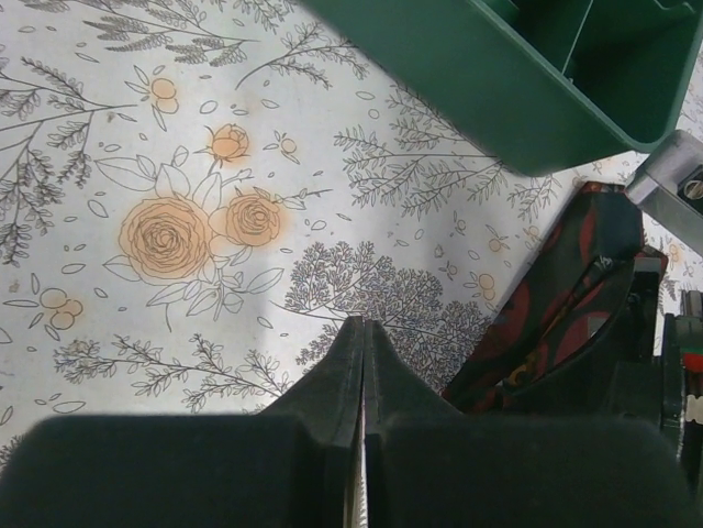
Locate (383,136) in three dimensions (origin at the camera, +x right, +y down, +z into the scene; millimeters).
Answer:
(19, -72, 269)

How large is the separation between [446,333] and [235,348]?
117 millimetres

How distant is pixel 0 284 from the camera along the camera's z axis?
19.5 cm

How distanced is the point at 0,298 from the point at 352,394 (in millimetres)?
177

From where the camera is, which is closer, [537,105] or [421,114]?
[537,105]

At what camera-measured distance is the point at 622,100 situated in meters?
0.272

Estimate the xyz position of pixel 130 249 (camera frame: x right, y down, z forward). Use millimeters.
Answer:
(-98, -7, 214)

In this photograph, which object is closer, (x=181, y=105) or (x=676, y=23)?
(x=181, y=105)

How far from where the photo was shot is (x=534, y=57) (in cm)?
20.4

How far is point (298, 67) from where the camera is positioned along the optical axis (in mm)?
255

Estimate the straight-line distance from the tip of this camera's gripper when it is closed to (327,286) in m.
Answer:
0.098

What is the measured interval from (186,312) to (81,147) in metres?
0.085

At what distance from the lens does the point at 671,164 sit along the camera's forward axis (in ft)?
0.444

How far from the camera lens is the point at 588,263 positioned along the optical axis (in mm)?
267

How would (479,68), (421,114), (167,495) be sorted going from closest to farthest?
(167,495) < (479,68) < (421,114)

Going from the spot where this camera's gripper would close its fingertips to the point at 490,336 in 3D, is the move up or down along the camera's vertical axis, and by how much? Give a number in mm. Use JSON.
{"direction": "down", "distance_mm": 22}

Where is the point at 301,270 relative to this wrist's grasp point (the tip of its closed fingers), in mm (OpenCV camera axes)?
(-30, -17, 92)

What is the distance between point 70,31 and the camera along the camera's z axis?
0.709 feet

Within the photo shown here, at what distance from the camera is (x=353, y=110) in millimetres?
263

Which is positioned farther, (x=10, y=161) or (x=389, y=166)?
(x=389, y=166)

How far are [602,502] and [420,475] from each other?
0.012 meters

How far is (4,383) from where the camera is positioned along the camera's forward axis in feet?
0.627

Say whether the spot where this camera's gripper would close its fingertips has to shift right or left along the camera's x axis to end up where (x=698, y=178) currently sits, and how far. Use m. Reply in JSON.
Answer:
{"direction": "right", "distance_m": 0.095}

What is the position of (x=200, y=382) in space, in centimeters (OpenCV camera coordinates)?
(-6.9, 5.4, 21.7)

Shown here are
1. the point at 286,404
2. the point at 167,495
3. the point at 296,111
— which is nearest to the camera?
the point at 167,495

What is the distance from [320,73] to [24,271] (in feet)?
0.557

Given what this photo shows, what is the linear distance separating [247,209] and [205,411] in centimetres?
9.7
